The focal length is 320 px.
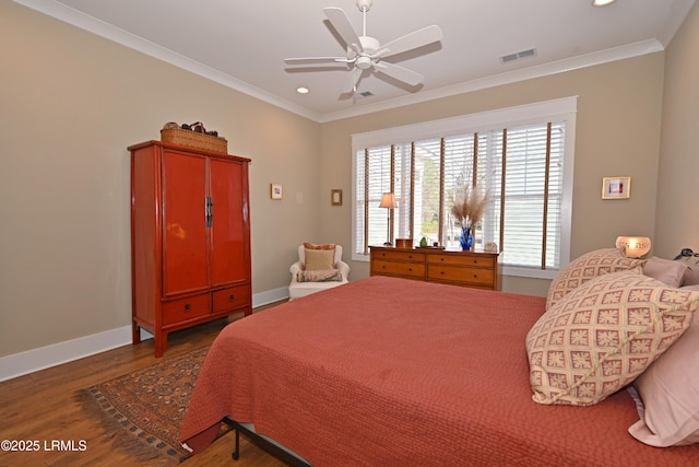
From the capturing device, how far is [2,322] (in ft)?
7.85

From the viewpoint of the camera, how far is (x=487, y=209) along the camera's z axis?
12.7ft

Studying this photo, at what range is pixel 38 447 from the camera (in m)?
1.70

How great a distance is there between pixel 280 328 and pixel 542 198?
3311 mm

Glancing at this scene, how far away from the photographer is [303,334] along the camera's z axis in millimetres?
1457

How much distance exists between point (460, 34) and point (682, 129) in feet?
6.28

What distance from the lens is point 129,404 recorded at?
6.82 feet

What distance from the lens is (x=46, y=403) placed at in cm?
209

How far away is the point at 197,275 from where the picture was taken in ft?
10.1

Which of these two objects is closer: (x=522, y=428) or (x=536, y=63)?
(x=522, y=428)

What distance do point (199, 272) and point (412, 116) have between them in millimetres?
3307

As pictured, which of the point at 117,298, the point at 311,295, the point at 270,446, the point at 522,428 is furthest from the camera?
the point at 117,298

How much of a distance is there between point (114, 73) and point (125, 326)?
236 centimetres

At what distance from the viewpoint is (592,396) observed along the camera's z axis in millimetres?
896

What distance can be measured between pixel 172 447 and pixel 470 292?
79.8 inches

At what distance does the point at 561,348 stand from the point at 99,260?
3.47m

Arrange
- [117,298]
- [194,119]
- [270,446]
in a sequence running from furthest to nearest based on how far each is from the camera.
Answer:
[194,119] → [117,298] → [270,446]

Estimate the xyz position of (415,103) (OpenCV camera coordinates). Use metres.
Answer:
(0.90, -1.76, 4.33)

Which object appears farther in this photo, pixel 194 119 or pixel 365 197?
pixel 365 197

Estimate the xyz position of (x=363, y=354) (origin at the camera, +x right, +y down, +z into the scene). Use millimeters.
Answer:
(54, 477, 1257)

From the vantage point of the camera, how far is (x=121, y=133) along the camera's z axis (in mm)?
2998

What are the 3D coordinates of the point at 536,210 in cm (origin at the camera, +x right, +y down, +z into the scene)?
(210, -26, 358)

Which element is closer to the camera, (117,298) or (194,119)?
(117,298)
